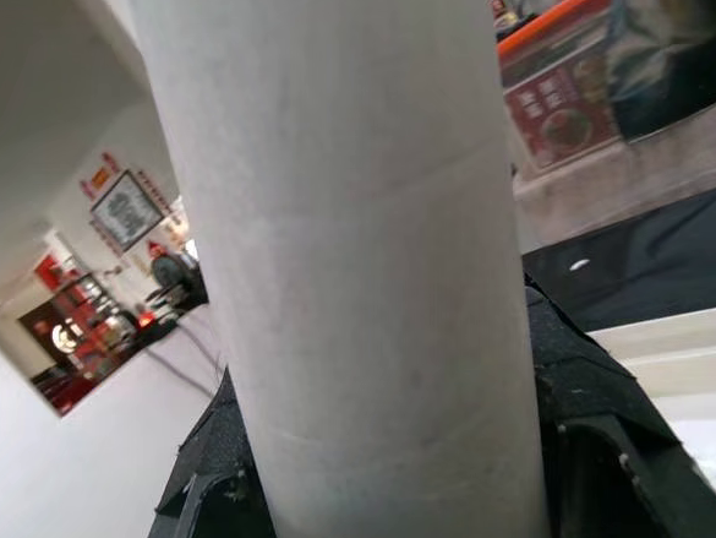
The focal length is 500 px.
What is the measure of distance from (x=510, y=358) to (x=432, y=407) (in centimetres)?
1.1

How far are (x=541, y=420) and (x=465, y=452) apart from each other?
0.013 metres

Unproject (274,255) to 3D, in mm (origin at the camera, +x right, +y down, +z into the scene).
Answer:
(-9, -1, 52)

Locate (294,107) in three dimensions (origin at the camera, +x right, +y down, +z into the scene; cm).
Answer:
(-0.7, -1.7, 5.0)

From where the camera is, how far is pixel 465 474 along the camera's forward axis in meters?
0.055

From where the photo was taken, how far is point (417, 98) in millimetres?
52

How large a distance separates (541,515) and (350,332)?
0.035 meters

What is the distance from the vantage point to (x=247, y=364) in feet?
0.185

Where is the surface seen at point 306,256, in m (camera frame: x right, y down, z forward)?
(-0.005, -0.001, 0.052)

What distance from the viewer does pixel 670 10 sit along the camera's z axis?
844mm

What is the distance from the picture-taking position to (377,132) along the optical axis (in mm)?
51

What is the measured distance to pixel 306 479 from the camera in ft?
0.185

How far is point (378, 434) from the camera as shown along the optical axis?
2.08 inches

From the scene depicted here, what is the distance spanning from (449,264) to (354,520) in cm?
3.0

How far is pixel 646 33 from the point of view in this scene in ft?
2.830

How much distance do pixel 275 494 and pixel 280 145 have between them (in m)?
0.041

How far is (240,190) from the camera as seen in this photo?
53 millimetres
